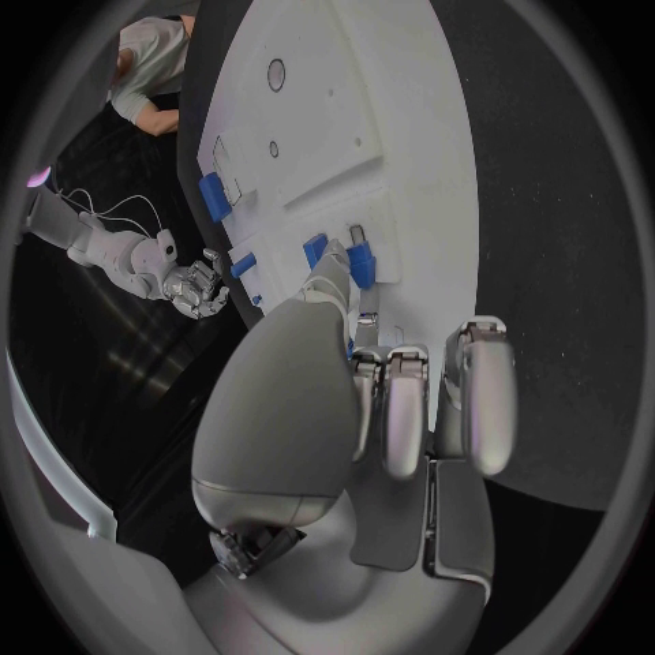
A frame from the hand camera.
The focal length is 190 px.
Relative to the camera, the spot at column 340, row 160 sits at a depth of 9.9 centimetres.
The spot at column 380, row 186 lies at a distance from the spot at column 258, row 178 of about 13.8 centimetres.
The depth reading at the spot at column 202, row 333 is 87.2 centimetres.
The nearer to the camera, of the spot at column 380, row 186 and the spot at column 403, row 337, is the spot at column 380, row 186.
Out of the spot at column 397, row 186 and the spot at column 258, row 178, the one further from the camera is the spot at column 258, row 178.
